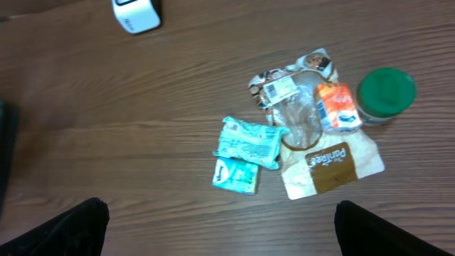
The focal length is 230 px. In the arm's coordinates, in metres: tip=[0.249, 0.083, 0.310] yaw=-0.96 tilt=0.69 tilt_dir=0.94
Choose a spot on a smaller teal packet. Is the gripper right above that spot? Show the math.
Smaller teal packet: pixel (237, 175)
Where the gripper would land: (273, 186)
Gap right in the picture ~ -0.058 m
Gap up in the picture ~ 0.019 m
Picture right, in the arm's axes = (cos(yaw), sin(yaw)) = (cos(-0.96), sin(-0.96)) = (0.574, -0.819)
Picture up, in the arm's axes = (-sin(yaw), cos(yaw)) = (0.819, 0.574)
Move = gap right * picture right + gap up * picture up = -0.058 * (0.574, -0.819) + 0.019 * (0.819, 0.574) = (-0.018, 0.058) m
New position = tip + move = (0.249, 0.083) + (-0.018, 0.058) = (0.231, 0.141) m
Length of the move = sqrt((-0.018)**2 + 0.058**2) = 0.061 m
Lined up (within 0.02 m)? 0.061 >= 0.02, so no
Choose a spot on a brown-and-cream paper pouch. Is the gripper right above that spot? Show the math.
Brown-and-cream paper pouch: pixel (332, 165)
Where the gripper would land: (273, 186)
Gap right in the picture ~ 0.093 m
Gap up in the picture ~ 0.034 m
Picture right, in the arm's axes = (cos(yaw), sin(yaw)) = (cos(-0.96), sin(-0.96)) = (0.574, -0.819)
Picture up, in the arm's axes = (-sin(yaw), cos(yaw)) = (0.819, 0.574)
Move = gap right * picture right + gap up * picture up = 0.093 * (0.574, -0.819) + 0.034 * (0.819, 0.574) = (0.081, -0.057) m
New position = tip + move = (0.249, 0.083) + (0.081, -0.057) = (0.330, 0.026) m
Length of the move = sqrt(0.081**2 + (-0.057)**2) = 0.099 m
Lined up (within 0.02 m)? 0.099 >= 0.02, so no
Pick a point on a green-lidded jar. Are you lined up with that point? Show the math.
Green-lidded jar: pixel (385, 90)
Where the gripper would land: (273, 186)
Gap right in the picture ~ 0.157 m
Gap up in the picture ~ 0.129 m
Picture right, in the arm's axes = (cos(yaw), sin(yaw)) = (cos(-0.96), sin(-0.96)) = (0.574, -0.819)
Picture up, in the arm's axes = (-sin(yaw), cos(yaw)) = (0.819, 0.574)
Move = gap right * picture right + gap up * picture up = 0.157 * (0.574, -0.819) + 0.129 * (0.819, 0.574) = (0.196, -0.055) m
New position = tip + move = (0.249, 0.083) + (0.196, -0.055) = (0.445, 0.028) m
Length of the move = sqrt(0.196**2 + (-0.055)**2) = 0.204 m
Lined up (within 0.02 m)? 0.204 >= 0.02, so no
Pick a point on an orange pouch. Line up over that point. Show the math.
Orange pouch: pixel (338, 107)
Where the gripper would land: (273, 186)
Gap right in the picture ~ 0.102 m
Gap up in the picture ~ 0.116 m
Picture right, in the arm's axes = (cos(yaw), sin(yaw)) = (cos(-0.96), sin(-0.96)) = (0.574, -0.819)
Picture up, in the arm's axes = (-sin(yaw), cos(yaw)) = (0.819, 0.574)
Move = gap right * picture right + gap up * picture up = 0.102 * (0.574, -0.819) + 0.116 * (0.819, 0.574) = (0.154, -0.017) m
New position = tip + move = (0.249, 0.083) + (0.154, -0.017) = (0.403, 0.066) m
Length of the move = sqrt(0.154**2 + (-0.017)**2) = 0.155 m
Already lined up (within 0.02 m)? 0.155 >= 0.02, so no
